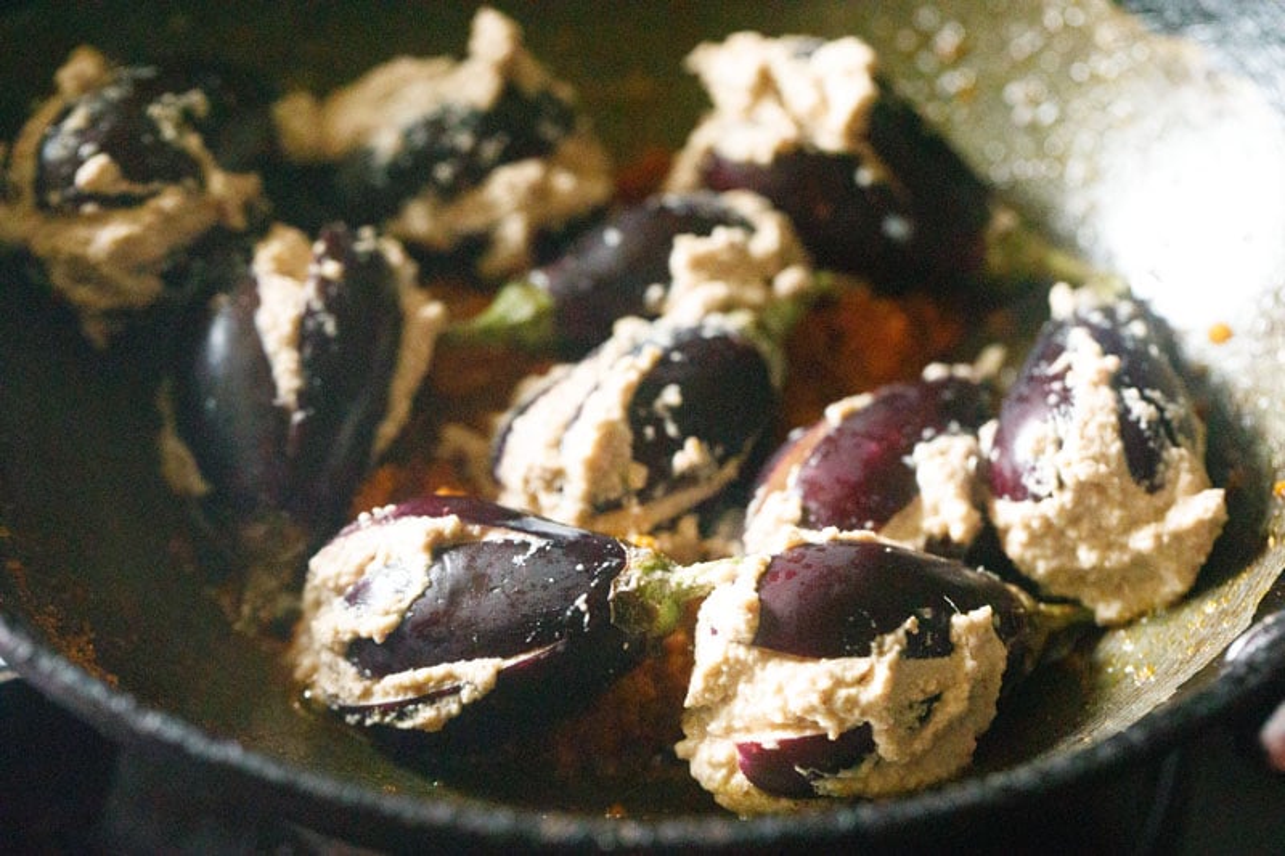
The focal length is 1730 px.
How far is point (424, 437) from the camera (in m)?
0.397
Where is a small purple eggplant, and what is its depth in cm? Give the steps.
Position in the image: (476, 617)
Edge pixels: (299, 633), (707, 588)
Size in the image = √((707 - 299)² + (633 - 588)²) = 410 px
Actual size ≈ 7.9 cm
Distance = focal length × actual size / size in the image = 1730 × 7.9 / 410 = 33.3 cm
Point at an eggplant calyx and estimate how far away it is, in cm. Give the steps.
Position in the image: (662, 591)
Edge pixels: (612, 612), (755, 559)
Size in the image = √((755 - 612)² + (612 - 559)²) = 153 px
Actual size ≈ 2.9 cm
Distance = focal length × actual size / size in the image = 1730 × 2.9 / 153 = 32.8 cm
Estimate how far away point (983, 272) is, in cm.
43.1
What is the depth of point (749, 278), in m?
0.407
